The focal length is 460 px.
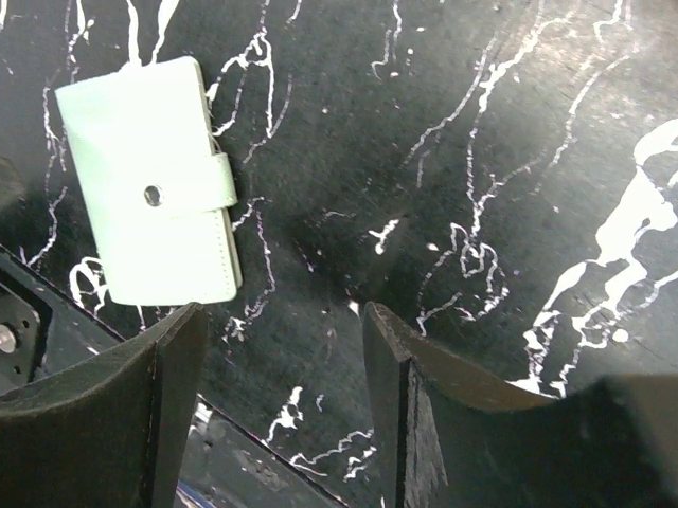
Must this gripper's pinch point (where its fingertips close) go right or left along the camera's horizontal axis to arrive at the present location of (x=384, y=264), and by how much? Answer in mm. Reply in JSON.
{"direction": "right", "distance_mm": 37}

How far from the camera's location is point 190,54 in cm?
19.2

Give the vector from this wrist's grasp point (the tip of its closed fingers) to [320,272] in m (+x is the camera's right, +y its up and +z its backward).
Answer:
(0.010, 0.011, -0.052)

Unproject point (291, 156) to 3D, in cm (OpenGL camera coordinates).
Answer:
(-2.0, 4.1, -19.0)

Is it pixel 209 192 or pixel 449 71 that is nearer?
pixel 449 71

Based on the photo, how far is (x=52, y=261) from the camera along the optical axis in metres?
0.253

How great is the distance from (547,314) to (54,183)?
247 mm

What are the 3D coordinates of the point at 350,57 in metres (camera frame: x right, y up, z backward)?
(0.004, 0.073, -0.173)

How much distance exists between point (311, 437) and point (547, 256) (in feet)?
0.452

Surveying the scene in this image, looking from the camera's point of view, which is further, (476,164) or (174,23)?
(174,23)

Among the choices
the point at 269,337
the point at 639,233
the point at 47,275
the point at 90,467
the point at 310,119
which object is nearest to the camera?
the point at 90,467

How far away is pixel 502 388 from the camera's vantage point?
7.8cm

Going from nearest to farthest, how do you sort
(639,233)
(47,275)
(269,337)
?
(639,233) < (269,337) < (47,275)

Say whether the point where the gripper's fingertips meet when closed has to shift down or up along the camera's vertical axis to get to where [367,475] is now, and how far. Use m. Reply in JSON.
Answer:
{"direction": "down", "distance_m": 0.088}

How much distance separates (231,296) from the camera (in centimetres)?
20.8

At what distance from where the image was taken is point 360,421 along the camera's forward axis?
8.42 inches

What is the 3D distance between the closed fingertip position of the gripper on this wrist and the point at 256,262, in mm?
66

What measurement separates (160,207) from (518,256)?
0.491 feet

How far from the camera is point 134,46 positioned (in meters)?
0.200

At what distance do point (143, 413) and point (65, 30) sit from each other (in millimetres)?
206

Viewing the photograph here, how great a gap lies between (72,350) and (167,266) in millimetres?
119

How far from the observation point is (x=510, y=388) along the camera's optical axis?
0.260 feet

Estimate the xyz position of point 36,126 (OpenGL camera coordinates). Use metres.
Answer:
(-0.160, 0.068, -0.230)

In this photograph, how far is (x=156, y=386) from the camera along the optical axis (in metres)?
0.095

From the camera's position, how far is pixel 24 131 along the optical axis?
0.767ft

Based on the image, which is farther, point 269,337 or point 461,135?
point 269,337

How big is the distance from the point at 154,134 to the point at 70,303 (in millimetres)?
131
